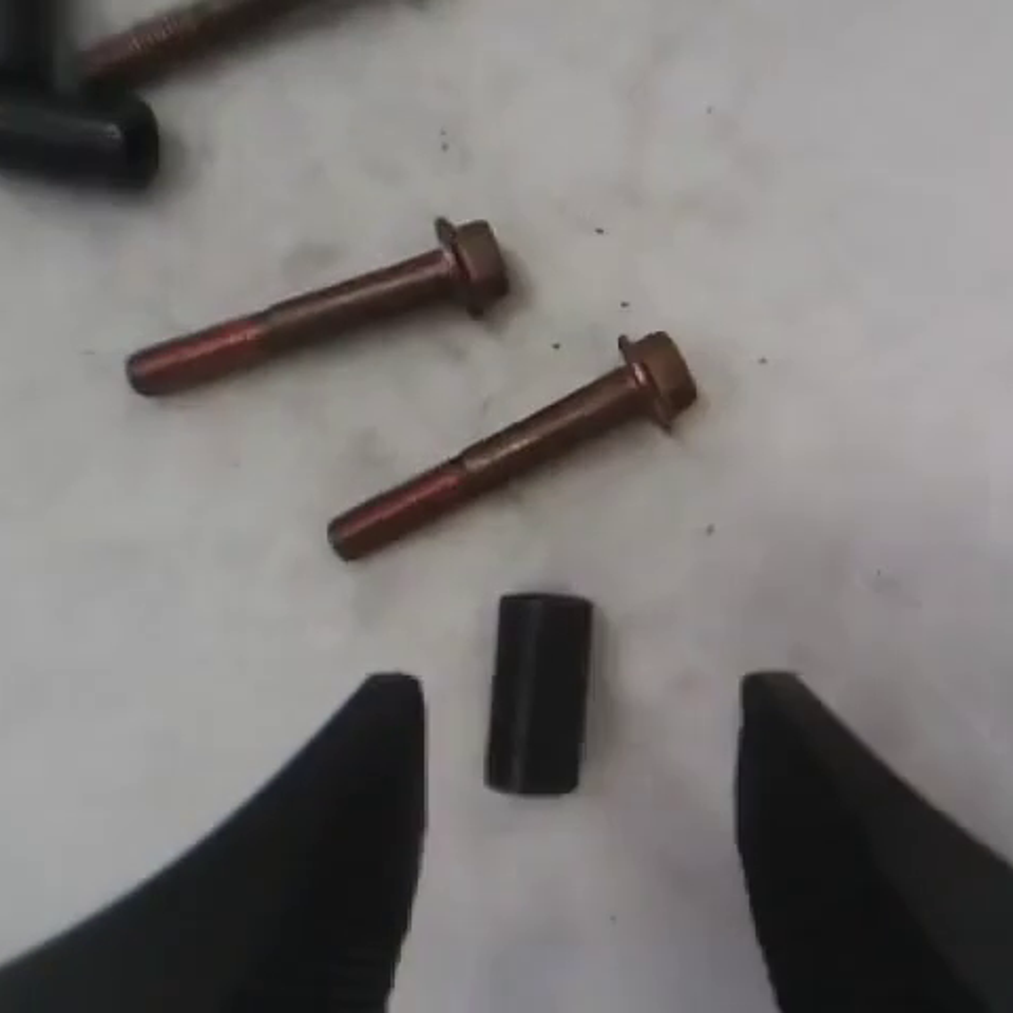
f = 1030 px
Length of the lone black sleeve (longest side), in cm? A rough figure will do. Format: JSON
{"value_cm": 4}
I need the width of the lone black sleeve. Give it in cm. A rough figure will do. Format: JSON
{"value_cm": 2}
